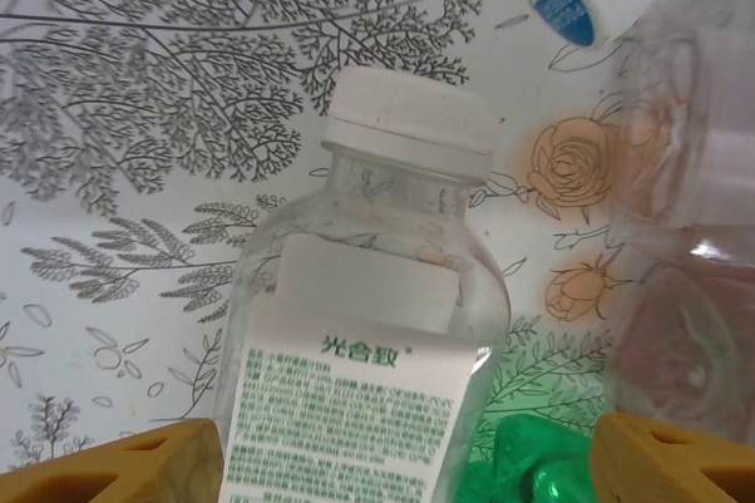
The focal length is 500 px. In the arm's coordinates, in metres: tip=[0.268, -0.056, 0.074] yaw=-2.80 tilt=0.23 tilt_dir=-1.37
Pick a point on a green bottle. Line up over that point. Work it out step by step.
Green bottle: at (527, 489)
Going straight down, the gripper lands at: (402, 389)
Offset right in the image ≈ 0.032 m
Offset up in the image ≈ -0.035 m
Image right, in the arm's axes = (cos(yaw), sin(yaw)) = (cos(-2.80), sin(-2.80)) = (-0.942, -0.335)
Image up, in the arm's axes = (-sin(yaw), cos(yaw)) = (0.335, -0.942)
Move = offset right × image right + offset up × image up = 0.032 × (-0.942, -0.335) + (-0.035) × (0.335, -0.942) = (-0.042, 0.022) m
New position = tip + move = (0.268, -0.056) + (-0.042, 0.022) = (0.226, -0.034) m
Distance to move = √((-0.042)² + 0.022²) = 0.047 m
Lined up already (within 0.02 m)? 0.047 ≥ 0.02, so no
